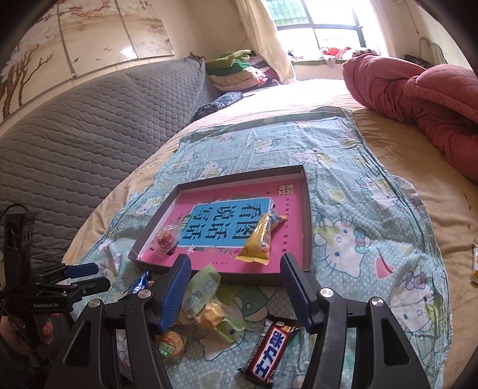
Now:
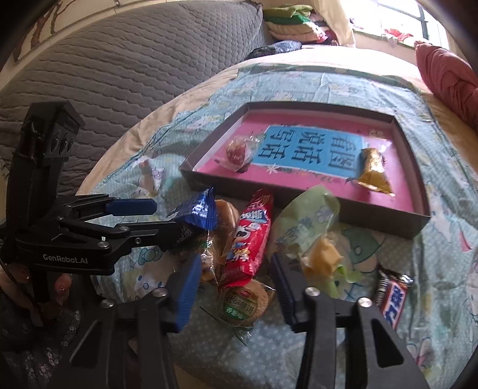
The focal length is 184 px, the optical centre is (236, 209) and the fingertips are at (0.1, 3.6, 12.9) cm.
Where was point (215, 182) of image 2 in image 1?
[152, 266]
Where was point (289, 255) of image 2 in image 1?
[188, 315]
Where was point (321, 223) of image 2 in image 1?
[209, 293]
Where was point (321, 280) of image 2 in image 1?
[210, 331]
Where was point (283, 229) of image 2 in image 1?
[185, 299]
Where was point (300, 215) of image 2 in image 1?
[193, 290]
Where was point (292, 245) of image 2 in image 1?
[188, 309]
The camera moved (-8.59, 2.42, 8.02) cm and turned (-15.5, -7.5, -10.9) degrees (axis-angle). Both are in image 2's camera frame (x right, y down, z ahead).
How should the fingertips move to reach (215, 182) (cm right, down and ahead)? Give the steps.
In image 1: (152, 266)
Lens distortion: too large to triangulate
Estimated depth ≈ 21.3 cm
Right of the camera = (x - centre x) · depth / focal length = (215 - 236) · 21.3 / 184 = -2.4 cm
Down from the camera = (y - centre y) · depth / focal length = (182 - 209) · 21.3 / 184 = -3.1 cm
Offset = (right, down, depth) - fingertips = (-2.4, -3.1, 21.3) - (0.1, 3.6, 12.9) = (-2.5, -6.7, 8.4) cm
Between the fingers? no
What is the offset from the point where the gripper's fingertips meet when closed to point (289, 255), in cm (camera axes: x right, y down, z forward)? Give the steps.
In image 1: (188, 315)
Lens distortion: too large to triangulate
Estimated depth ≈ 13.1 cm
Right of the camera ≈ 3.9 cm
Down from the camera ≈ 3.4 cm
Offset = (right, down, depth) - fingertips = (3.9, 3.4, 13.1) - (0.1, 3.6, 12.9) = (3.8, -0.2, 0.2) cm
Between the fingers? maybe
